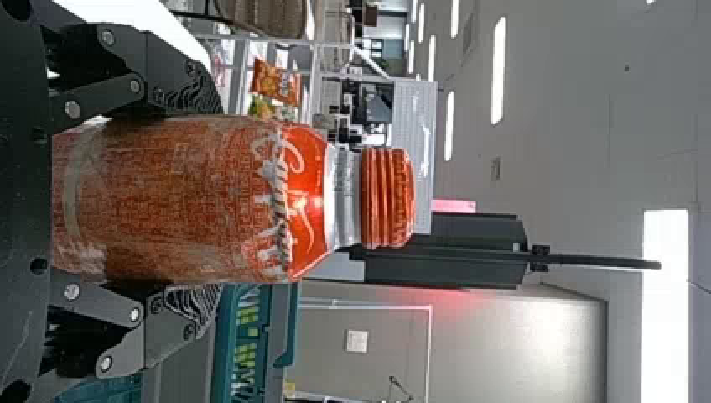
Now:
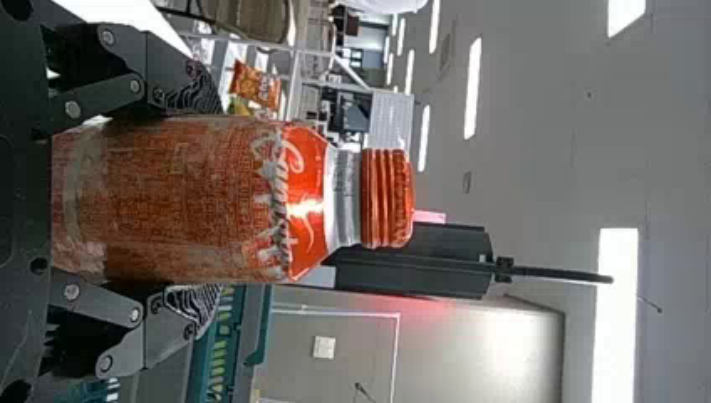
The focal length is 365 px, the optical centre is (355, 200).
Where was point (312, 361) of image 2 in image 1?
[346, 355]
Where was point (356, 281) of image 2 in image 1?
[384, 274]
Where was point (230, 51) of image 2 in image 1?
[250, 50]
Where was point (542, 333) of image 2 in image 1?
[584, 321]
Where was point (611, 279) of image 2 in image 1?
[658, 265]
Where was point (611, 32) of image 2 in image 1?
[650, 0]
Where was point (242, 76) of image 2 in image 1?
[262, 74]
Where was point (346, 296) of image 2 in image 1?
[376, 289]
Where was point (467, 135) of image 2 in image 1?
[494, 120]
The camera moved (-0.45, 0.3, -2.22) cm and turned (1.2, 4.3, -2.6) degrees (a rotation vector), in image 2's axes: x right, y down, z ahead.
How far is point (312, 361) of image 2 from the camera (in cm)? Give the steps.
Same point in image 1: (346, 355)
Lens distortion: small
Corrected for the turn = (346, 355) rotated by (-1.2, -4.3, 2.6) degrees = (311, 364)
Shift in y = 364 - 361 = 3 px, too small to triangulate
Depth ≈ 225.8 cm
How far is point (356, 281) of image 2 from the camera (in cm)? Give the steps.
Same point in image 1: (384, 274)
Lens distortion: small
Corrected for the turn = (384, 274) rotated by (-1.2, -4.3, 2.6) degrees = (353, 282)
Shift in x = 353 - 356 = -3 px, too small to triangulate
Depth ≈ 165.4 cm
